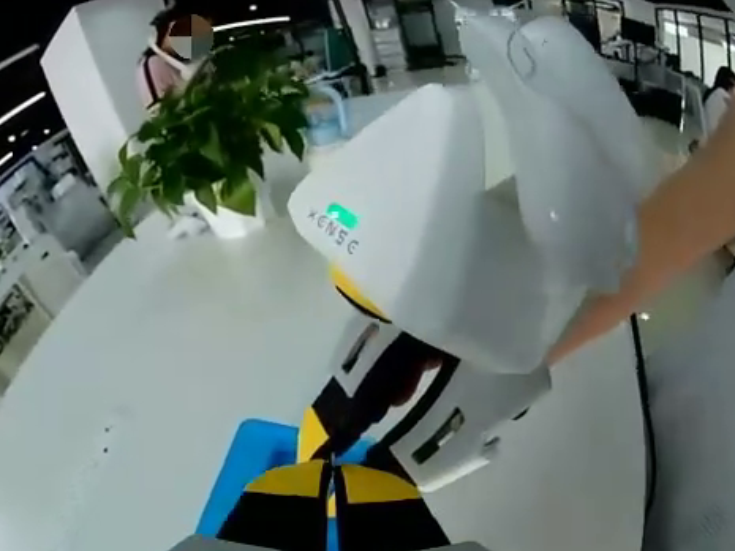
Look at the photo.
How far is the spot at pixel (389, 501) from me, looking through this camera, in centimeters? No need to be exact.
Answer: 8cm
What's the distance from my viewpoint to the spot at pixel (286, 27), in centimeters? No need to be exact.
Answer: 464cm
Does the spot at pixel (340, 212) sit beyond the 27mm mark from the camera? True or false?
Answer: true
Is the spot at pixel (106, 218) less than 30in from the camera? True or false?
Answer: false
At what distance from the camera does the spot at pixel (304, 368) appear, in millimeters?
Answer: 345mm
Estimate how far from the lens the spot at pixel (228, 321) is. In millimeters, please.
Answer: 430mm
